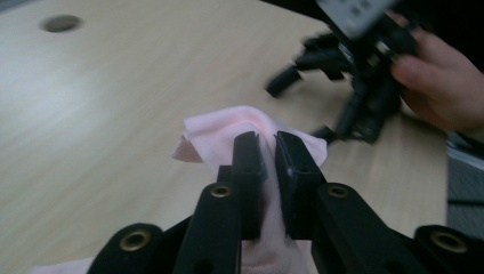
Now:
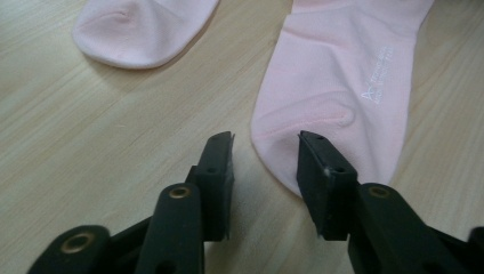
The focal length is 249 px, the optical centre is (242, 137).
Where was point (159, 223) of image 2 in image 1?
on the gripper
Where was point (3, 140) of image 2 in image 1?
out of view
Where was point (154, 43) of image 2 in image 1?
out of view
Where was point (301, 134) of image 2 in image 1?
on the gripper
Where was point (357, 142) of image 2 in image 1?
out of view
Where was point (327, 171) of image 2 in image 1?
on the gripper
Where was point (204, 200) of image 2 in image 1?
on the gripper
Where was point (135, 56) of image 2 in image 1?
out of view
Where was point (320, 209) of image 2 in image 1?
on the gripper
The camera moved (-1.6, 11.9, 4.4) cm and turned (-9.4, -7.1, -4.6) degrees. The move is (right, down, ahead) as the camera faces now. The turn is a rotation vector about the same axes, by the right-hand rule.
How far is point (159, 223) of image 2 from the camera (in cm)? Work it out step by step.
Same point in image 1: it moves with the camera, so can't triangulate
Estimated depth ≈ 5.8 cm
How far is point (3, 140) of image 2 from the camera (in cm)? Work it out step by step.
Same point in image 1: out of view, so can't triangulate
Estimated depth ≈ 11.9 cm
